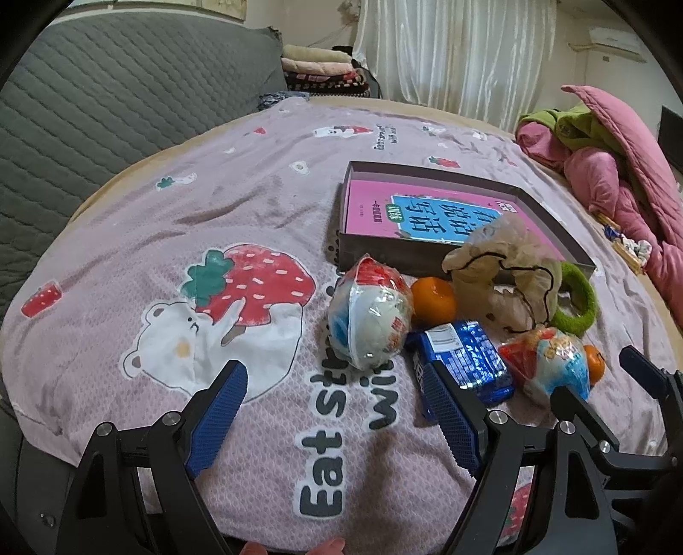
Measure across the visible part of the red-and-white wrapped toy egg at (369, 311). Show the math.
True size ≈ 6.4 cm
Opposite edges: (342, 361), (393, 268)
Apparent size = sqrt((393 - 342)^2 + (361 - 268)^2) = 106 px
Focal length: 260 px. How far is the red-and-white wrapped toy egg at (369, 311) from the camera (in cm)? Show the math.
Depth = focal length * true size / apparent size = 260 * 6.4 / 106 = 15.7 cm
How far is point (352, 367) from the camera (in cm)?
16.2
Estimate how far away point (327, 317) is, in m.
0.185
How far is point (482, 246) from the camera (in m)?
0.151
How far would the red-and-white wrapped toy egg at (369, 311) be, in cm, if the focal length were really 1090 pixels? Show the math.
Depth = focal length * true size / apparent size = 1090 * 6.4 / 106 = 65.8 cm
